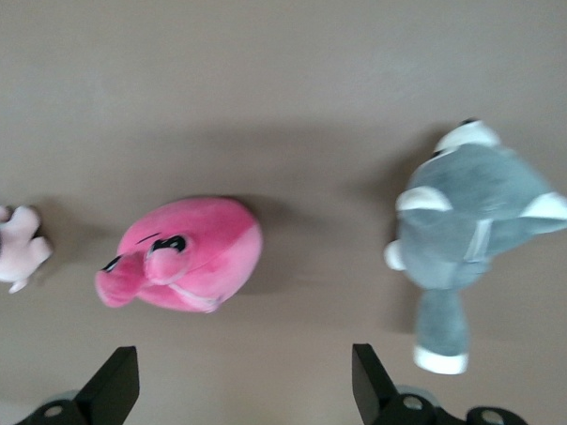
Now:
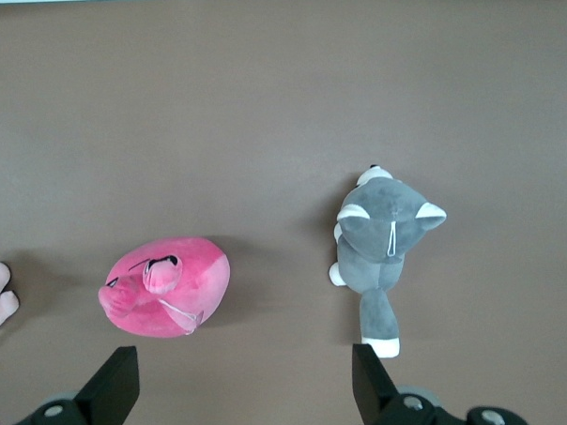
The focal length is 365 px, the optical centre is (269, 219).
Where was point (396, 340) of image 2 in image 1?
[462, 356]
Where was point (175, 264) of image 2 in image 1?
[181, 250]
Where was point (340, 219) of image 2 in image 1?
[403, 210]
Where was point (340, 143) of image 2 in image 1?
[423, 78]
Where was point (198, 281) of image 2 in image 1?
[215, 264]
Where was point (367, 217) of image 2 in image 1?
[445, 209]
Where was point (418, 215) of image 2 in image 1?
[526, 213]
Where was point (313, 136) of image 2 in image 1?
[384, 67]
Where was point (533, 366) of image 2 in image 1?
out of view
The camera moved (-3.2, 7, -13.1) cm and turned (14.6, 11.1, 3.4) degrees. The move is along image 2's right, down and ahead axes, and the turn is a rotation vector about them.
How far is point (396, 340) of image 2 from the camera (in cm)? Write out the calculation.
Same point in image 1: (462, 356)
Lens distortion: small
Without the rotation = (462, 356) rotated by (-14.6, -11.1, -3.4) degrees = (408, 447)
Shift in y = 447 - 340 = 107 px
Pixels from centre = 447 - 219 = 228 px
Depth = (focal length · move down - pixels from centre · move ahead) / shift = (365 · 7 - 228 · (-13.1)) / 107 = (2555 - (-2986.8)) / 107 = 5541.8 / 107 = 51.8 cm
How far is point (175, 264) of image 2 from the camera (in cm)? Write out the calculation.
Same point in image 1: (181, 250)
Lens distortion: small
Without the rotation = (181, 250) rotated by (-14.6, -11.1, -3.4) degrees = (98, 362)
Shift in y = 362 - 264 = 98 px
Pixels from centre = 362 - 219 = 143 px
Depth = (focal length · move down - pixels from centre · move ahead) / shift = (365 · 7 - 143 · (-13.1)) / 98 = (2555 - (-1873.3)) / 98 = 4428.3 / 98 = 45.2 cm
